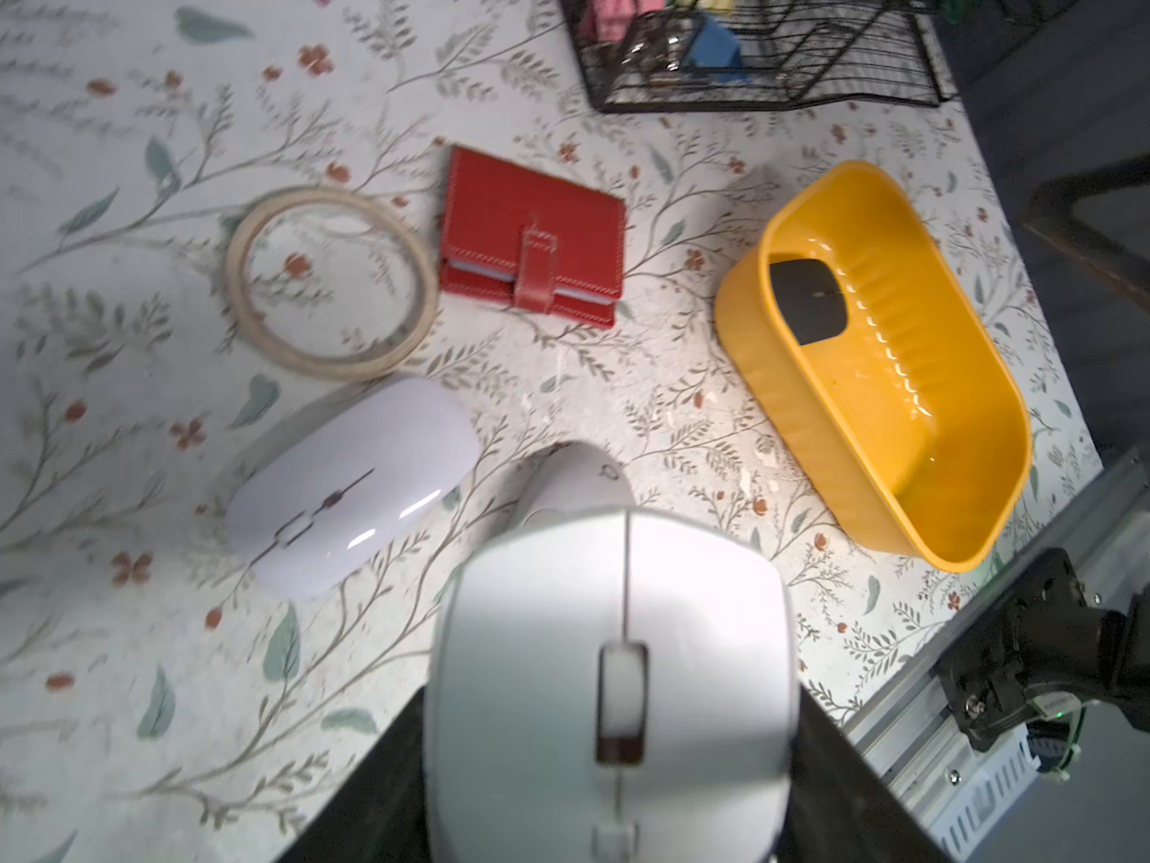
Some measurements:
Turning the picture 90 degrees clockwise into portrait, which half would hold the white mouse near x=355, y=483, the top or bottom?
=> top
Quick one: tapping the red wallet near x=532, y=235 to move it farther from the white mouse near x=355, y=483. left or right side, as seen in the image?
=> left
